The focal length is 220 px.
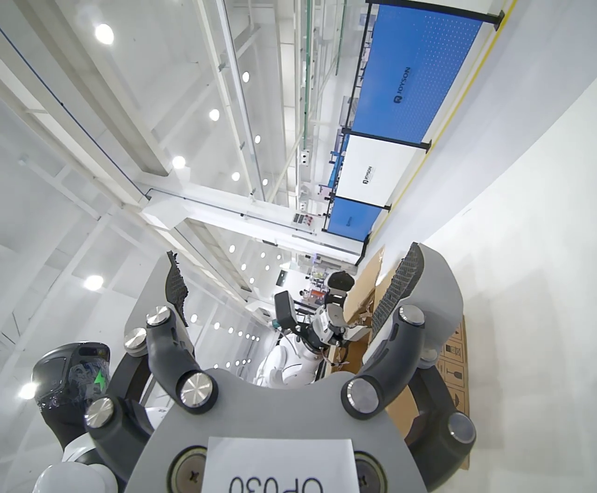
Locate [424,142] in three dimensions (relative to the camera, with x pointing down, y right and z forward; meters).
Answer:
(-1.326, 1.867, 2.916)

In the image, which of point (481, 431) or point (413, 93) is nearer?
point (481, 431)

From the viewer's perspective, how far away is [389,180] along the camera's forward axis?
368.2cm

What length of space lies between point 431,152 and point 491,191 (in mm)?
2909

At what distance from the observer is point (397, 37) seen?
6.716 ft

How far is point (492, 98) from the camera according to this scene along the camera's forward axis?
154.9 cm

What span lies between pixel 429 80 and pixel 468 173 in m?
1.348

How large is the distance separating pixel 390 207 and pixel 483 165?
2.689 meters

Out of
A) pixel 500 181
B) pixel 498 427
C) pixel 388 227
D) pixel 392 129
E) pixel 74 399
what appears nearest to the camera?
pixel 498 427

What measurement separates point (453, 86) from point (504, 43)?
2.787 ft

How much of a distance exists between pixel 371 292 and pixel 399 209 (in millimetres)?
3537

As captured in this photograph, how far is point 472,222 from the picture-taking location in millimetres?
426

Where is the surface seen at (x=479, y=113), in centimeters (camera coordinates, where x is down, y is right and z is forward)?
(-105.8, 160.9, 170.9)

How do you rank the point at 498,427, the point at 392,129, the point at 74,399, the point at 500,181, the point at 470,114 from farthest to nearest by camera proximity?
the point at 392,129 → the point at 470,114 → the point at 74,399 → the point at 500,181 → the point at 498,427

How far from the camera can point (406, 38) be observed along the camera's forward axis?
202.7 centimetres

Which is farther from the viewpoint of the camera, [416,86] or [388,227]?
[388,227]

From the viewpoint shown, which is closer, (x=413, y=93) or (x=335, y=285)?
(x=335, y=285)

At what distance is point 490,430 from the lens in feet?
0.825

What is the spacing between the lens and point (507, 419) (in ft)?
0.766

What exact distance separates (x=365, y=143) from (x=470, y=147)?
1.664m

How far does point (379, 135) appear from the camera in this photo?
3.057m

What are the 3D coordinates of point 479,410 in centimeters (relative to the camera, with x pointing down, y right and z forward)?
(24.0, 27.3, 28.3)

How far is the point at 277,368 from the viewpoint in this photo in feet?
1.619
